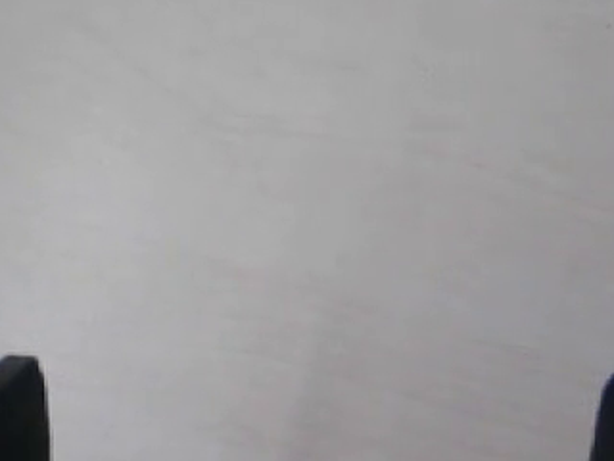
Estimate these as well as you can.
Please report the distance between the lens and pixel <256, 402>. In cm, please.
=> 27.3 cm
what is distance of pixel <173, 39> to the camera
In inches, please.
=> 11.3 in
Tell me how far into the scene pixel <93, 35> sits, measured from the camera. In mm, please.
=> 286 mm
